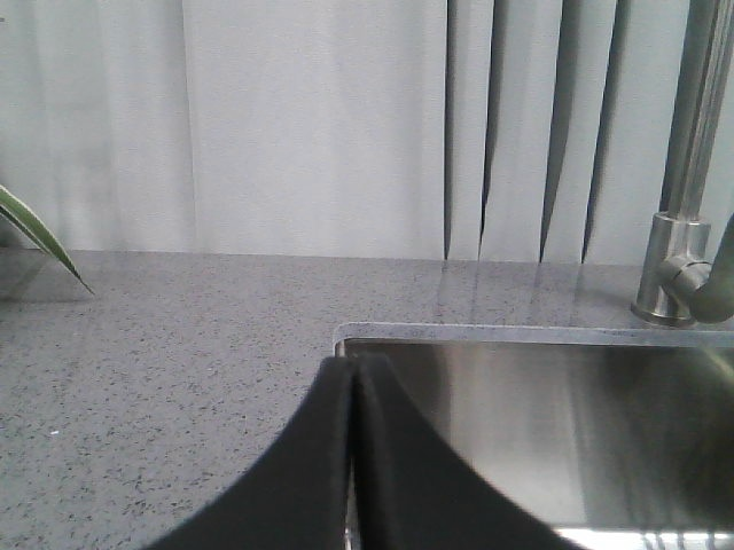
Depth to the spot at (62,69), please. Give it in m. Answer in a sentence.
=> Looking through the camera, the spot at (62,69) is about 0.569 metres away.
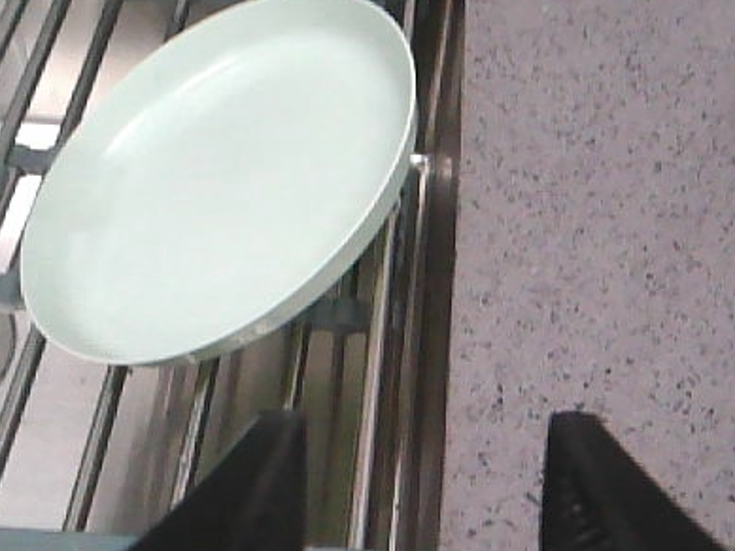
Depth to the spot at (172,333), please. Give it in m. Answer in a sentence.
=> Looking through the camera, the spot at (172,333) is about 0.363 metres away.
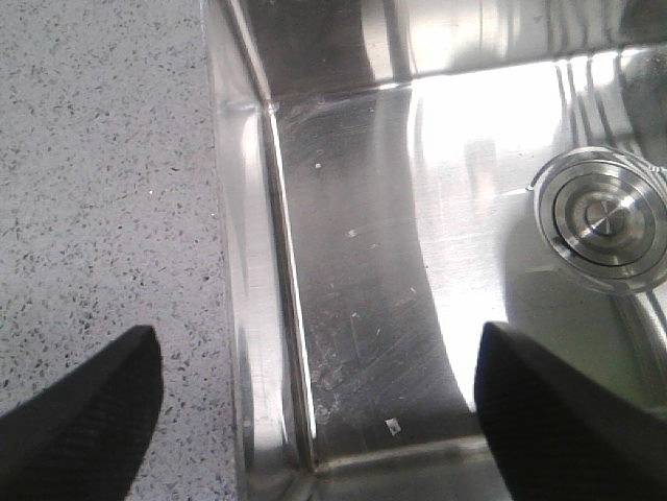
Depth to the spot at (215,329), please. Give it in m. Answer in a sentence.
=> Looking through the camera, the spot at (215,329) is about 0.225 metres away.
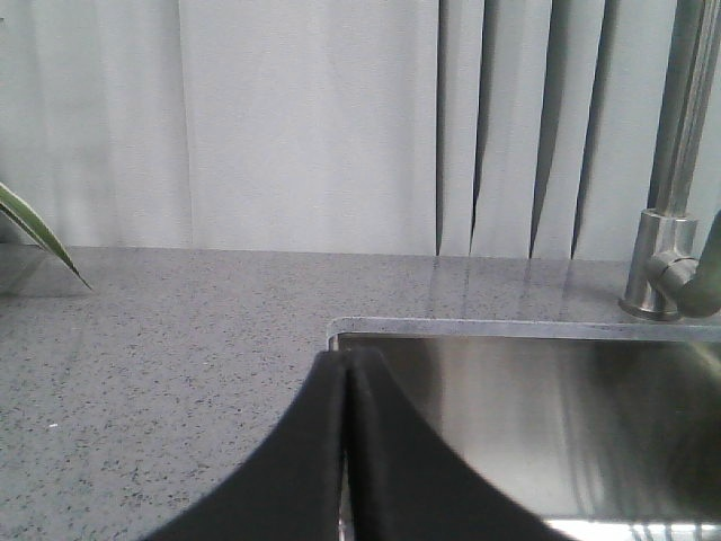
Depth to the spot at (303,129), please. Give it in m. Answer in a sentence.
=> Looking through the camera, the spot at (303,129) is about 0.597 metres away.
